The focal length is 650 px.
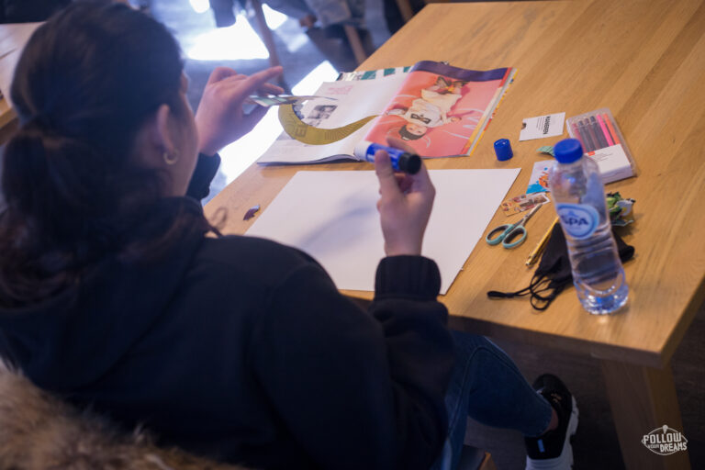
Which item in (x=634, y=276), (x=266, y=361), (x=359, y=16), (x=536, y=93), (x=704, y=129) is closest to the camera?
(x=266, y=361)

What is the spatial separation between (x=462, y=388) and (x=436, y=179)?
0.36 m

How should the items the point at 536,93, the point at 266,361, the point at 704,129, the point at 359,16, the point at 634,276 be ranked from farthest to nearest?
the point at 359,16 > the point at 536,93 > the point at 704,129 > the point at 634,276 > the point at 266,361

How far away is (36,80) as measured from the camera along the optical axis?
2.30ft

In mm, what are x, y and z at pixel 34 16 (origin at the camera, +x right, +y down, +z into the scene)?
(-1417, -975, 2914)

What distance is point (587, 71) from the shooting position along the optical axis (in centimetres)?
126

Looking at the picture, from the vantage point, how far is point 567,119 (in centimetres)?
114

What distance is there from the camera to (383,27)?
3.44 meters

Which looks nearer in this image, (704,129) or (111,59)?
(111,59)

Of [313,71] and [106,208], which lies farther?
[313,71]

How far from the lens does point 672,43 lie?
48.5 inches

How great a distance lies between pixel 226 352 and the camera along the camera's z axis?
67 centimetres

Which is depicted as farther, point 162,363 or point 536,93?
point 536,93

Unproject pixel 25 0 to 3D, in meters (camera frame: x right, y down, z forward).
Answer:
(-1.44, -1.03, 2.89)

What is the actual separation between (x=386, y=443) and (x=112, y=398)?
0.29 m

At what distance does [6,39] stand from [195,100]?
1.14 metres

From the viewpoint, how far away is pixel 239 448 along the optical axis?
27.1 inches

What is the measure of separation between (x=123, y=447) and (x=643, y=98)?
0.98 meters

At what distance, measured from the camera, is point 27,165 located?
0.68m

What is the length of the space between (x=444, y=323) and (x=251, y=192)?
62 centimetres

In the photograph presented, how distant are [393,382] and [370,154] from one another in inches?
15.1

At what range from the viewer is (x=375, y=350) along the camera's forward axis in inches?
27.8

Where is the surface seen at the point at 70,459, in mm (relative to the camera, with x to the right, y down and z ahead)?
(-245, 195, 568)
